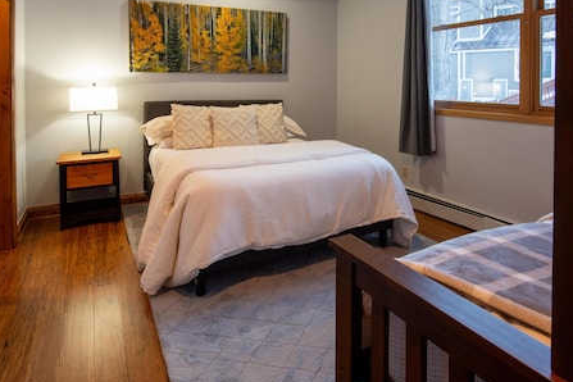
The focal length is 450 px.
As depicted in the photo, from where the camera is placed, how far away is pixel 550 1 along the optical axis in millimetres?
2987

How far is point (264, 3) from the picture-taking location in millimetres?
4929

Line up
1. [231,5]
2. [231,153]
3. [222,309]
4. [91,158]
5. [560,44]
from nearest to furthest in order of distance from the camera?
1. [560,44]
2. [222,309]
3. [231,153]
4. [91,158]
5. [231,5]

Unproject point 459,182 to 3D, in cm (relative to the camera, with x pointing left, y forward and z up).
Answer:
(-152, 385, 7)

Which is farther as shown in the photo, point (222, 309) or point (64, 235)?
point (64, 235)

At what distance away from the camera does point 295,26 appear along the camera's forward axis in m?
5.14

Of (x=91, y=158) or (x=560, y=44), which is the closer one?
(x=560, y=44)

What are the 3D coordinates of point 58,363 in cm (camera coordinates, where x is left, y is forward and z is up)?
(98, 205, -74)

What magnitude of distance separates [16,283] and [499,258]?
281 centimetres

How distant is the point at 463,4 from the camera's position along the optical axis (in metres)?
3.70

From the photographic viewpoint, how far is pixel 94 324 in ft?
7.79

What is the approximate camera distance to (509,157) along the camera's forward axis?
11.1 ft

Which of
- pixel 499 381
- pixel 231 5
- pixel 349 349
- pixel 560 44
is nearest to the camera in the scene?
pixel 560 44

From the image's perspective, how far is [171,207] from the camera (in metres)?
2.78

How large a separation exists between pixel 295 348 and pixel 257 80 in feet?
11.6

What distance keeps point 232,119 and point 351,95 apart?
1.71 m

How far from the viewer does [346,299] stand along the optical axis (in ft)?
3.63

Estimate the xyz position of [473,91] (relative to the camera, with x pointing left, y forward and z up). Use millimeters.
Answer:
(-1587, 3714, 841)

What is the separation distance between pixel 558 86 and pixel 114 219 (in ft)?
13.3

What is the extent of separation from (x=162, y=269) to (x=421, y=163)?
2.70m

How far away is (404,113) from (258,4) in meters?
2.03

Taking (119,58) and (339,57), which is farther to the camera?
(339,57)

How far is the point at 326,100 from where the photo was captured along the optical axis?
17.9 ft
